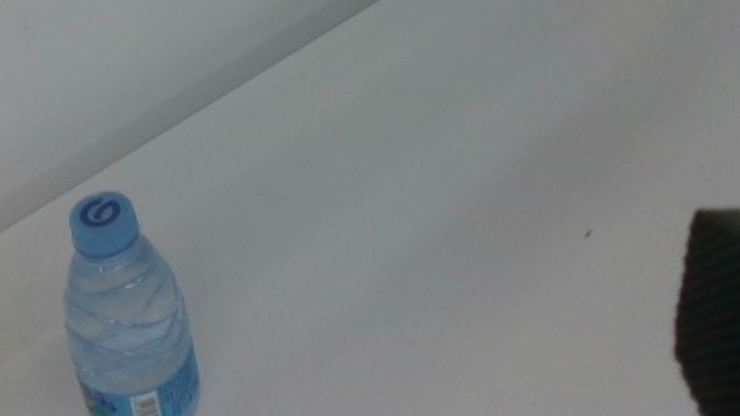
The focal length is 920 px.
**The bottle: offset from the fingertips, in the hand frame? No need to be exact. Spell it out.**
left by eight centimetres, down by twenty-one centimetres, forward by twenty-nine centimetres

